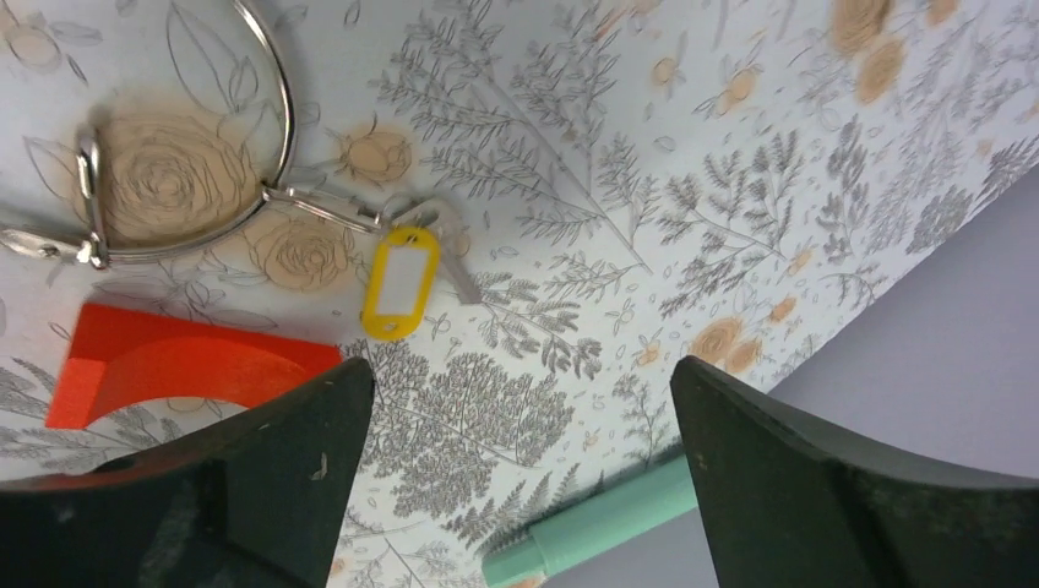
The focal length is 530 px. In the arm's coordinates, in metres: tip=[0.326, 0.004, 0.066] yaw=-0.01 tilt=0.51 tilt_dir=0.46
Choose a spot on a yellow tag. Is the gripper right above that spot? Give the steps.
Yellow tag: pixel (409, 248)
Spot straight below the gripper: (446, 257)
Error right in the picture ≈ -0.014 m
Error up in the picture ≈ 0.009 m
Picture right, in the arm's axes = (cos(yaw), sin(yaw)) = (cos(-0.01), sin(-0.01)) = (1.000, -0.010)
Picture up, in the arm's axes = (-sin(yaw), cos(yaw)) = (0.010, 1.000)
Move = error right × picture right + error up × picture up = -0.014 × (1.000, -0.010) + 0.009 × (0.010, 1.000) = (-0.014, 0.009) m
Target = tip + move = (0.326, 0.004) + (-0.014, 0.009) = (0.312, 0.013) m
Distance to move = √((-0.014)² + 0.009²) = 0.017 m
Lined up (within 0.02 m)? 0.017 < 0.02, so yes
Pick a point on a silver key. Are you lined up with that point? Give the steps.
Silver key: pixel (430, 214)
Spot straight below the gripper: (446, 257)
Error right in the picture ≈ -0.004 m
Error up in the picture ≈ 0.018 m
Picture right, in the arm's axes = (cos(yaw), sin(yaw)) = (cos(-0.01), sin(-0.01)) = (1.000, -0.010)
Picture up, in the arm's axes = (-sin(yaw), cos(yaw)) = (0.010, 1.000)
Move = error right × picture right + error up × picture up = -0.004 × (1.000, -0.010) + 0.018 × (0.010, 1.000) = (-0.004, 0.018) m
Target = tip + move = (0.326, 0.004) + (-0.004, 0.018) = (0.322, 0.022) m
Distance to move = √((-0.004)² + 0.018²) = 0.018 m
Lined up (within 0.02 m)? 0.018 < 0.02, so yes
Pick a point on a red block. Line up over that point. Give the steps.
Red block: pixel (146, 355)
Spot straight below the gripper: (446, 257)
Error right in the picture ≈ -0.095 m
Error up in the picture ≈ 0.002 m
Picture right, in the arm's axes = (cos(yaw), sin(yaw)) = (cos(-0.01), sin(-0.01)) = (1.000, -0.010)
Picture up, in the arm's axes = (-sin(yaw), cos(yaw)) = (0.010, 1.000)
Move = error right × picture right + error up × picture up = -0.095 × (1.000, -0.010) + 0.002 × (0.010, 1.000) = (-0.095, 0.003) m
Target = tip + move = (0.326, 0.004) + (-0.095, 0.003) = (0.231, 0.007) m
Distance to move = √((-0.095)² + 0.003²) = 0.095 m
Lined up before moving (within 0.02 m)? 0.095 ≥ 0.02, so no
